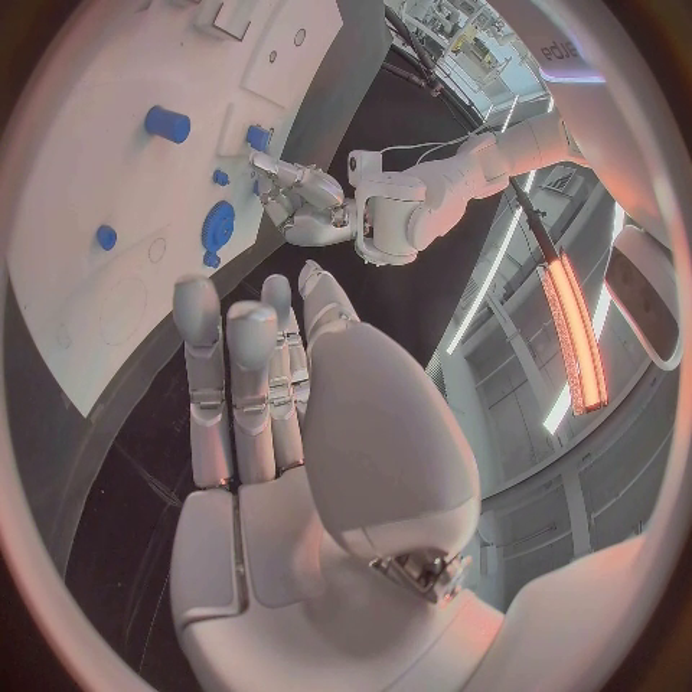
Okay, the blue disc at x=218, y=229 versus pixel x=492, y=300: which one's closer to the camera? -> The blue disc at x=218, y=229 is closer to the camera.
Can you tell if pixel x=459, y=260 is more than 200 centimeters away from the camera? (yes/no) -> no
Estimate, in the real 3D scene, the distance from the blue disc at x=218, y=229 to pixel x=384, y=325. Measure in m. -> Around 1.151 meters.
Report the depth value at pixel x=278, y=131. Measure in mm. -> Estimated at 225 millimeters.
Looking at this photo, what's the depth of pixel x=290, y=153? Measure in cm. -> Its depth is about 31.0 centimeters.
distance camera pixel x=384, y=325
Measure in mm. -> The depth is 1269 millimeters.
